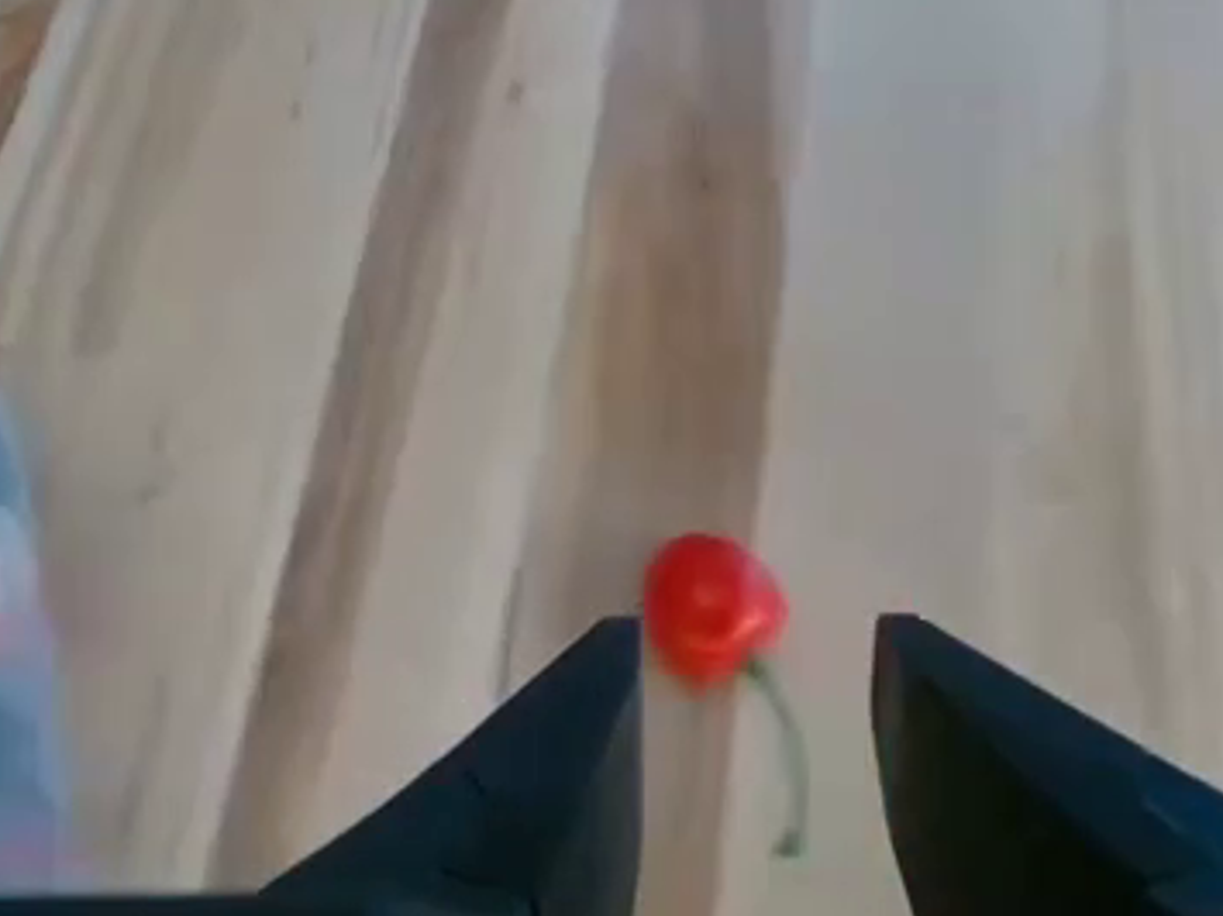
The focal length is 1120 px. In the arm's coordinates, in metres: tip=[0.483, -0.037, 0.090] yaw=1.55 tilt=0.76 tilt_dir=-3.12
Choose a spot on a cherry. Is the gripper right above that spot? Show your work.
Cherry: at (714, 604)
Going straight down, the gripper lands at: (739, 784)
Gap right in the picture: about -0.005 m
Gap up in the picture: about 0.026 m
Picture right, in the arm's axes = (cos(yaw), sin(yaw)) = (cos(1.55), sin(1.55)) = (0.021, 1.000)
Picture up, in the arm's axes = (-sin(yaw), cos(yaw)) = (-1.000, 0.021)
Move = gap right * picture right + gap up * picture up = -0.005 * (0.021, 1.000) + 0.026 * (-1.000, 0.021) = (-0.026, -0.004) m
New position = tip + move = (0.483, -0.037) + (-0.026, -0.004) = (0.457, -0.041) m
Length of the move = sqrt((-0.026)^2 + (-0.004)^2) = 0.026 m
Lined up (within 0.02 m)? 0.026 >= 0.02, so no
